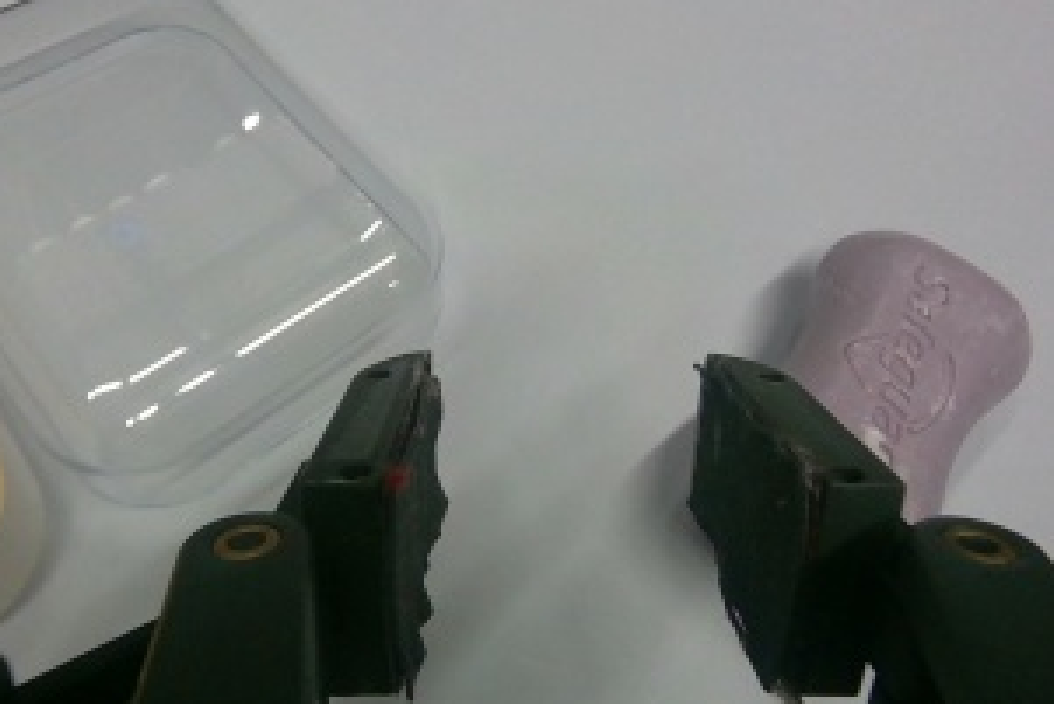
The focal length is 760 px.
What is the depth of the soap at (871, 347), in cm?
15.4
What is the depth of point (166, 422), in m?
0.169
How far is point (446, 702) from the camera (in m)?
0.150
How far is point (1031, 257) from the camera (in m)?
0.209
